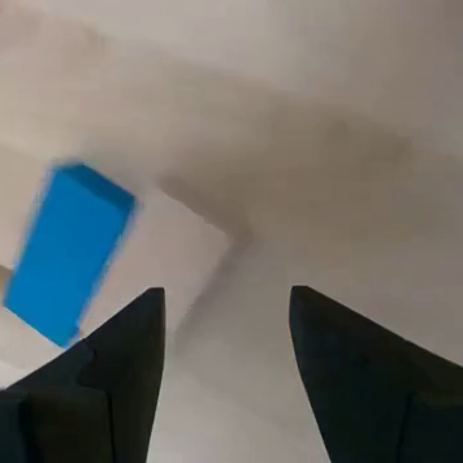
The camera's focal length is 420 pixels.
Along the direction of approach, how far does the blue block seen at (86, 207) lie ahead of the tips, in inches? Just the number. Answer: 1.3
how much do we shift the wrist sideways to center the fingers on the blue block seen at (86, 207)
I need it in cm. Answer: left 4.3
